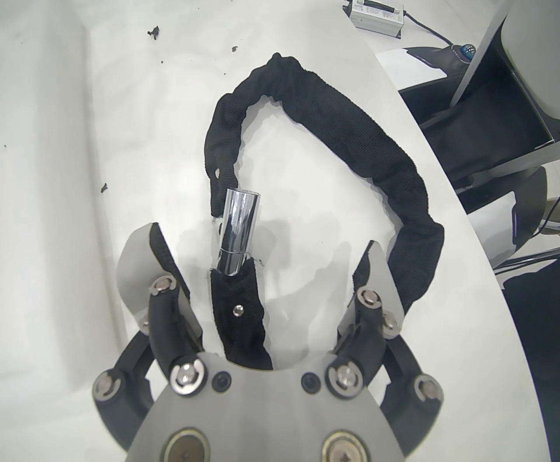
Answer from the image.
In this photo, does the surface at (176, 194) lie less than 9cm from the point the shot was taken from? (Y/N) N.
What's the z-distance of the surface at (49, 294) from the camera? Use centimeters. 10.1cm.
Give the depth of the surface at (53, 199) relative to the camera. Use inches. 4.5in.
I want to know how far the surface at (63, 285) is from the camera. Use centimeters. 10.8cm.
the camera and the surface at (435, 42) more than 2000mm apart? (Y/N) N.
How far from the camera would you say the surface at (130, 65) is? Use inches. 6.7in.
